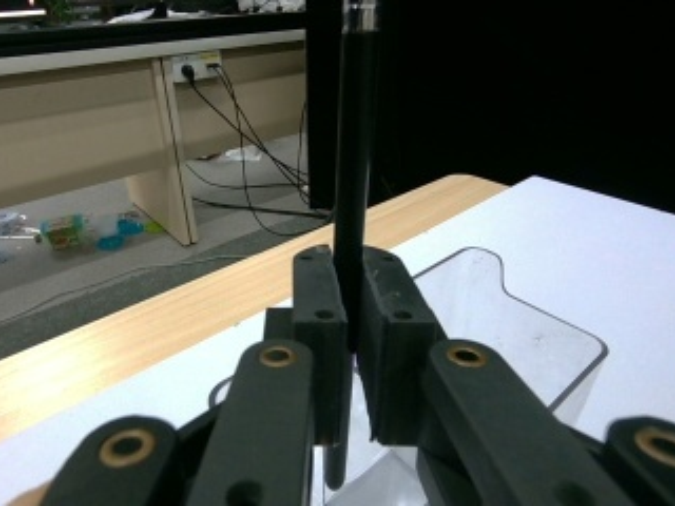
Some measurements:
1. Give me the depth of pixel (108, 154). Measure in m. Roughly is fine. Use a full sentence.
The distance from the camera to pixel (108, 154) is 1.4 meters.
2. What is the depth value of pixel (616, 287) (m)? Roughly is fine. Use a full sentence.
The range from the camera to pixel (616, 287) is 0.3 meters.
3. Tell me the distance from the camera to pixel (104, 114). Measure in m. Roughly is fine. Use a full sentence.
In this image, the depth of pixel (104, 114) is roughly 1.3 meters.
4. Which is the more faraway one, pixel (43, 192) or pixel (287, 184)? Use a full sentence.
Of pixel (43, 192) and pixel (287, 184), the more remote from the camera is pixel (287, 184).
5. If I'm looking through this camera, how far away is pixel (220, 57) (m)? Roughly is fine. Use a full sentence.
Pixel (220, 57) appears at a camera distance of 1.4 meters.
6. Say whether pixel (456, 483) is located less than 0.097 meters from the camera that shot this. Write 1 for yes and 0 for no.
1
